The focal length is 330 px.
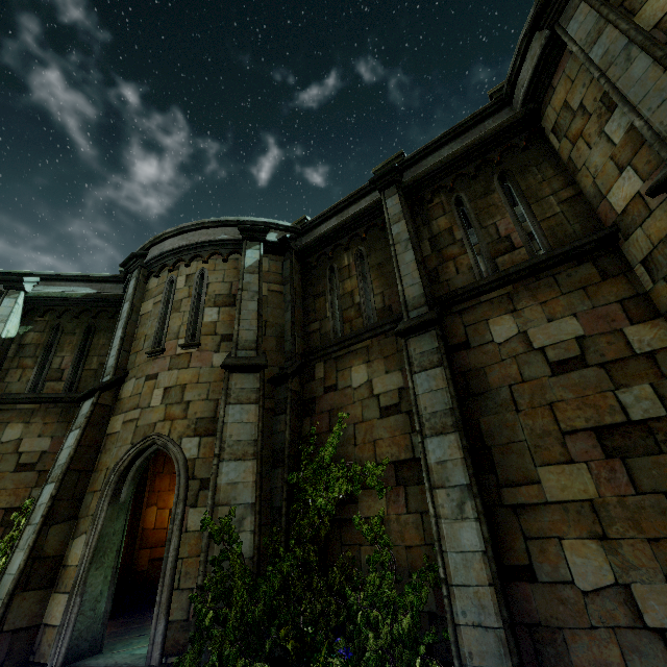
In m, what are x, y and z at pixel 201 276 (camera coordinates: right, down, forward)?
(-3.87, -1.67, 9.78)

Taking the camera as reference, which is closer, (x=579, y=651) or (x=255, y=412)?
(x=579, y=651)

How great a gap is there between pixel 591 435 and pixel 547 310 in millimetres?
2094

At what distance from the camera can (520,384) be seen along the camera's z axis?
5406 millimetres

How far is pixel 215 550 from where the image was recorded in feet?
18.4

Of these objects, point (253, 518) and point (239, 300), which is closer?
point (253, 518)

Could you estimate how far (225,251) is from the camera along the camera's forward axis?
998 cm

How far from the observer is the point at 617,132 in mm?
5242

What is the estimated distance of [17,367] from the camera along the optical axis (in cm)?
1027

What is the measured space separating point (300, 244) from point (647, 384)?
28.7 feet

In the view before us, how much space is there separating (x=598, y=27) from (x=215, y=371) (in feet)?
31.2

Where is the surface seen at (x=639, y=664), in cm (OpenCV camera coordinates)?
(323, 349, 352)

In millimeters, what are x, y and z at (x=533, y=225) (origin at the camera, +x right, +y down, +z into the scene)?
(3878, -2096, 6480)

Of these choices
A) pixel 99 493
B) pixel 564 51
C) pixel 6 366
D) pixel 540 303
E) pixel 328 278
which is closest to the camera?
pixel 540 303

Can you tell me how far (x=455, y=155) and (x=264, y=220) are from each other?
18.6 ft

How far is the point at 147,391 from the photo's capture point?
8.18m

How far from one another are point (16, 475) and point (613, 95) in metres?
14.9

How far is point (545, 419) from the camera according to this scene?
4988 millimetres

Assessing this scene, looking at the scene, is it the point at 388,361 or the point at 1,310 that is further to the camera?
the point at 1,310

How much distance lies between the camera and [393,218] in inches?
321

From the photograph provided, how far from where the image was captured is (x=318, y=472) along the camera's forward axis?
6.69 m

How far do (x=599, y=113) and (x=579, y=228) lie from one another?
184cm

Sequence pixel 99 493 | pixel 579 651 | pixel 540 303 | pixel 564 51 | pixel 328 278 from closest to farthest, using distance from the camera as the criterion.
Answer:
pixel 579 651, pixel 540 303, pixel 564 51, pixel 99 493, pixel 328 278
